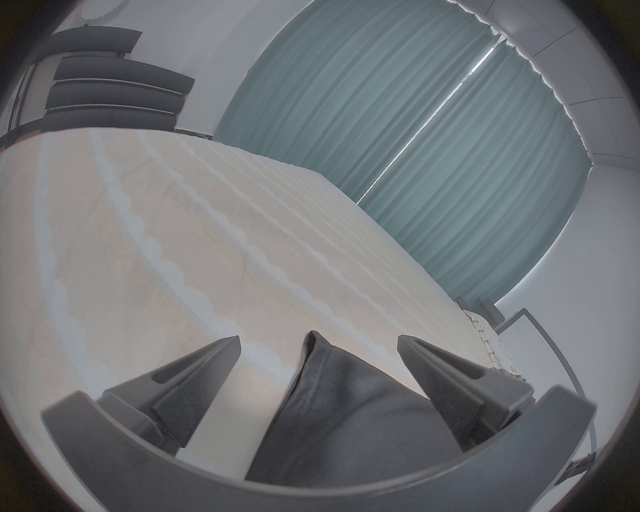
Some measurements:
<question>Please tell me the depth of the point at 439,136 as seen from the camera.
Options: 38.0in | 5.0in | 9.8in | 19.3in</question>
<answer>38.0in</answer>
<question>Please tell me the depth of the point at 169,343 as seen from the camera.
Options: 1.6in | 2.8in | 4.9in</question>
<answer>2.8in</answer>
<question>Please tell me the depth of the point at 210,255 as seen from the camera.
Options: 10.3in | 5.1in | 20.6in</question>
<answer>5.1in</answer>
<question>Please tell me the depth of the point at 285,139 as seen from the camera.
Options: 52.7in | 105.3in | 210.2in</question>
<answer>52.7in</answer>
